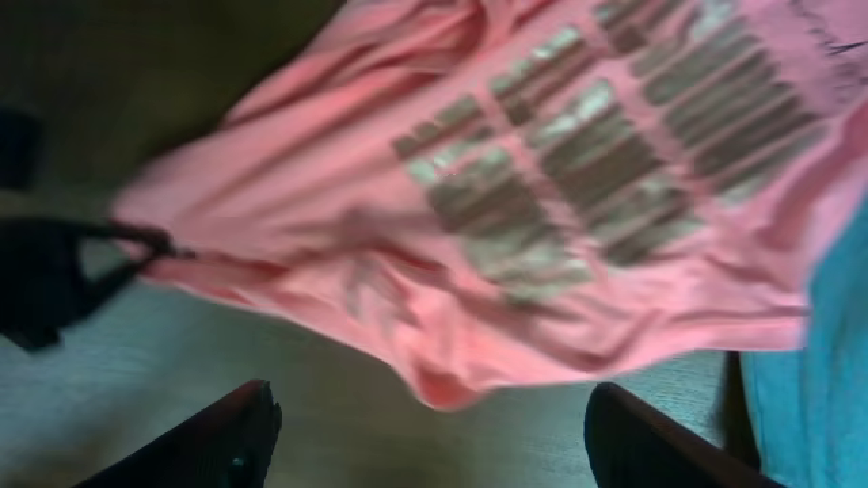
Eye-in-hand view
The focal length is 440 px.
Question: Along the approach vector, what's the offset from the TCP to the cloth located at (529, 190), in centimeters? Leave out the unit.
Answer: 21

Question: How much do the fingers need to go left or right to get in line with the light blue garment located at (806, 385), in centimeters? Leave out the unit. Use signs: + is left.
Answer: -24

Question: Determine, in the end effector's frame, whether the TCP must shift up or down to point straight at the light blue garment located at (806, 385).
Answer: down

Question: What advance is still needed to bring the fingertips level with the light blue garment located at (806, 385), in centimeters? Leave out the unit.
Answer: 14

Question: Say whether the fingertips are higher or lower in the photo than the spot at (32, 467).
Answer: higher

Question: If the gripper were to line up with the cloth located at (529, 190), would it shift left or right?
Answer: right

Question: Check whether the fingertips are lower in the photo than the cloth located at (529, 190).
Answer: yes

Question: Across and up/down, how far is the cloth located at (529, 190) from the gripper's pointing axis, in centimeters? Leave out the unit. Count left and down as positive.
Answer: (-7, 2)

